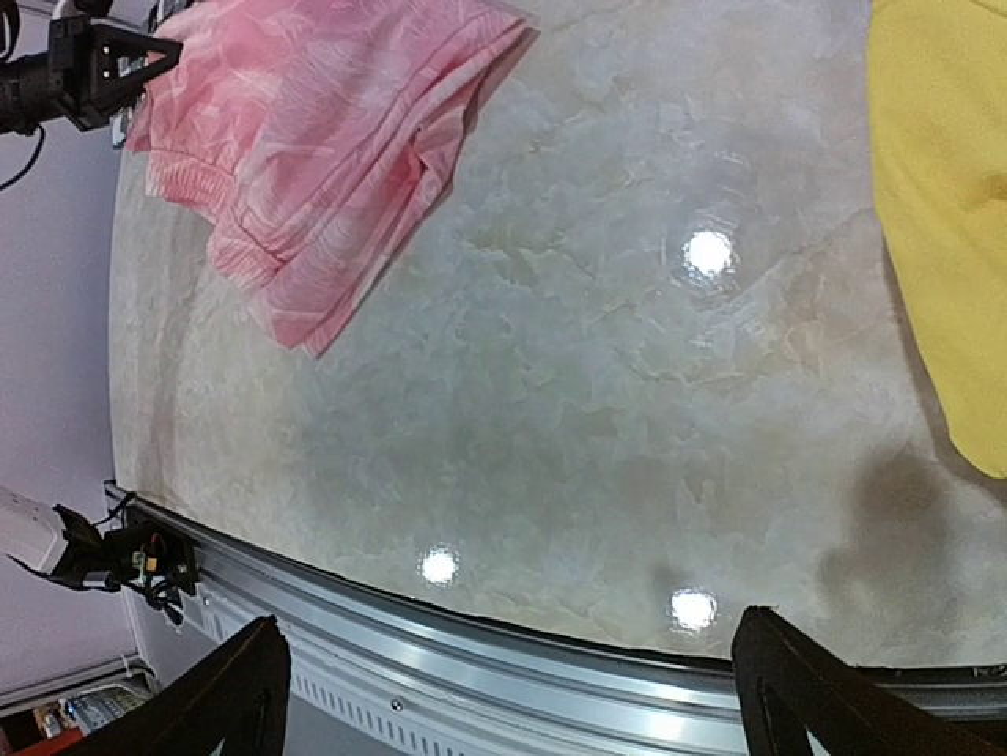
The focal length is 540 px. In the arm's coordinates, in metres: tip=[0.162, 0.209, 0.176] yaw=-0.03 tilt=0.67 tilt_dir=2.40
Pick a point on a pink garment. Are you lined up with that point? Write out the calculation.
Pink garment: at (306, 126)
Spot straight below the gripper: (695, 483)
Error right in the picture ≈ -0.222 m
Error up in the picture ≈ 0.215 m
Picture right, in the arm's axes = (cos(yaw), sin(yaw)) = (cos(-0.03), sin(-0.03)) = (1.000, -0.030)
Picture up, in the arm's axes = (-sin(yaw), cos(yaw)) = (0.030, 1.000)
Move = error right · picture right + error up · picture up = -0.222 · (1.000, -0.030) + 0.215 · (0.030, 1.000) = (-0.216, 0.222) m
Target = tip + move = (0.162, 0.209) + (-0.216, 0.222) = (-0.054, 0.431) m
Distance to move = √((-0.216)² + 0.222²) = 0.310 m
Lined up (within 0.02 m)? 0.310 ≥ 0.02, so no
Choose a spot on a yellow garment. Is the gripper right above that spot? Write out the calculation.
Yellow garment: at (946, 295)
Spot straight below the gripper: (695, 483)
Error right in the picture ≈ 0.095 m
Error up in the picture ≈ 0.073 m
Picture right, in the arm's axes = (cos(yaw), sin(yaw)) = (cos(-0.03), sin(-0.03)) = (1.000, -0.030)
Picture up, in the arm's axes = (-sin(yaw), cos(yaw)) = (0.030, 1.000)
Move = error right · picture right + error up · picture up = 0.095 · (1.000, -0.030) + 0.073 · (0.030, 1.000) = (0.097, 0.070) m
Target = tip + move = (0.162, 0.209) + (0.097, 0.070) = (0.259, 0.279) m
Distance to move = √(0.097² + 0.070²) = 0.120 m
Lined up (within 0.02 m)? 0.120 ≥ 0.02, so no
